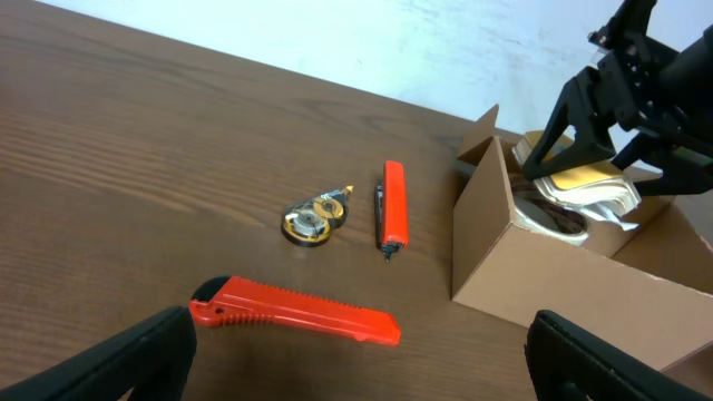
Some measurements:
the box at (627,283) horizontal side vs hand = right
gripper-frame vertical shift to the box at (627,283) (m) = 0.088 down
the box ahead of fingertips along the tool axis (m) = 0.128
